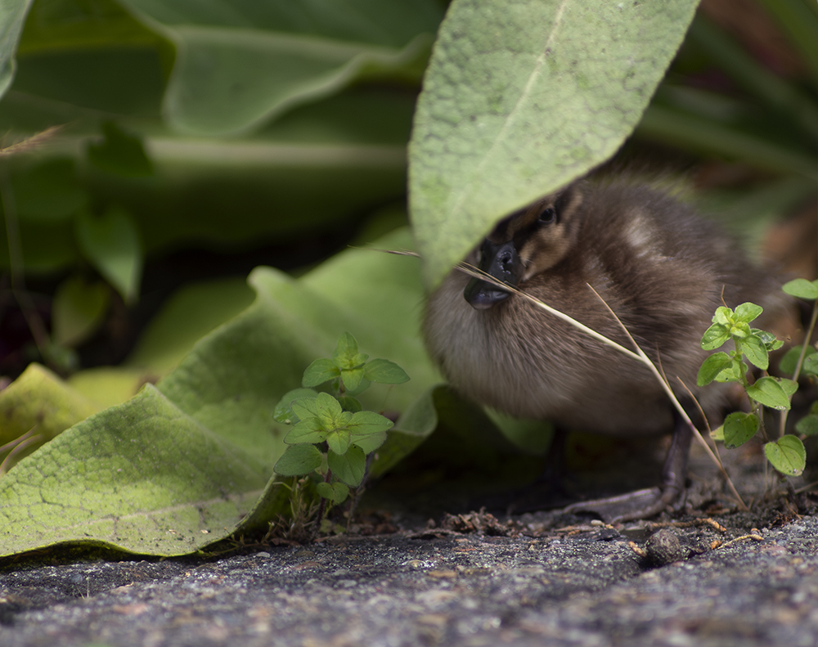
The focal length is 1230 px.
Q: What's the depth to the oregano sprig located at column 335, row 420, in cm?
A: Somewhere near 30.7 centimetres.
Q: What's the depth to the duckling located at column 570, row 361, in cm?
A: Somewhere near 33.8 centimetres.
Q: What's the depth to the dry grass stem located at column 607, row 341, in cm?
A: Somewhere near 31.4 centimetres.
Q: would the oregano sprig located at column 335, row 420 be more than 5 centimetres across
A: No
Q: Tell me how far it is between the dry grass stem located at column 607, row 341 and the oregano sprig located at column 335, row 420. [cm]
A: About 7.2 centimetres apart.
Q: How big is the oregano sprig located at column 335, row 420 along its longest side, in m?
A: I'd put the oregano sprig located at column 335, row 420 at 0.045 metres.
